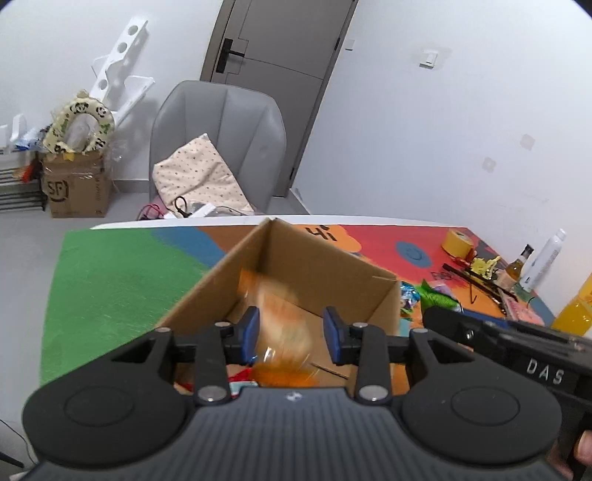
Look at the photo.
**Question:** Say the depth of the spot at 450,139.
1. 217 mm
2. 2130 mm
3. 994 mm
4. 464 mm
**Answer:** 3.

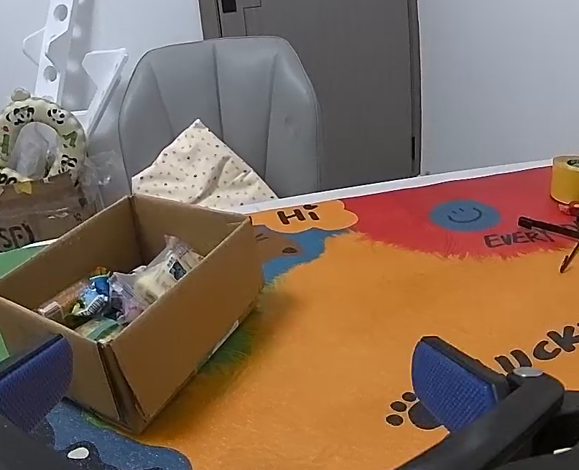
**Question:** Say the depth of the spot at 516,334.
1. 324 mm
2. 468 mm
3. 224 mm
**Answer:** 2.

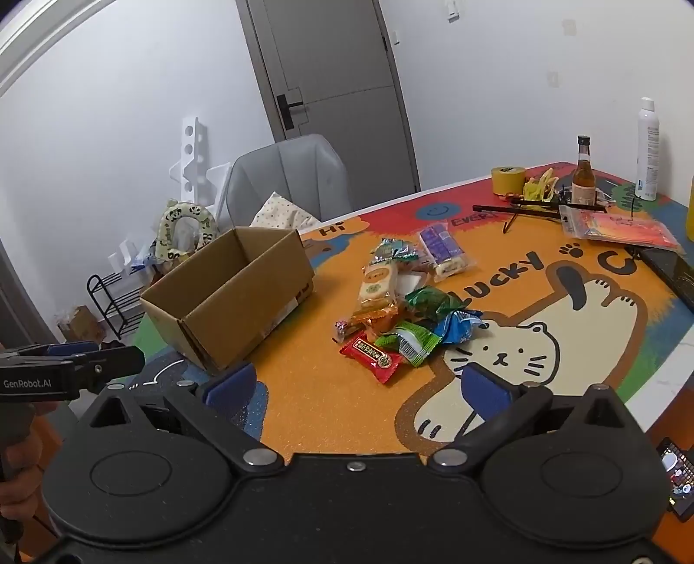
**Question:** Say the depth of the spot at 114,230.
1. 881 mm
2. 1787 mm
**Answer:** 2.

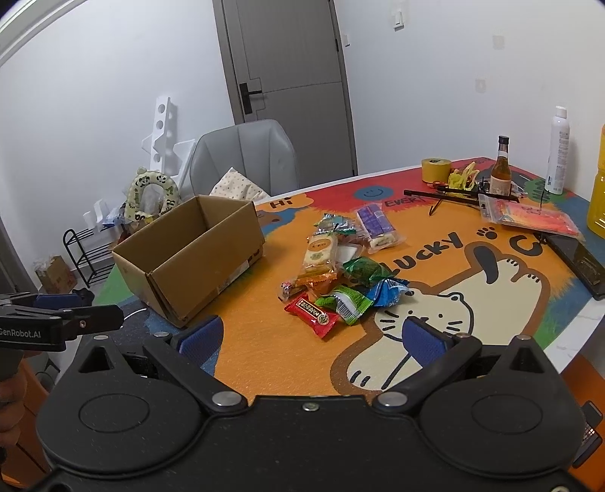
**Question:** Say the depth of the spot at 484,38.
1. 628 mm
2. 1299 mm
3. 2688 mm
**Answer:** 1.

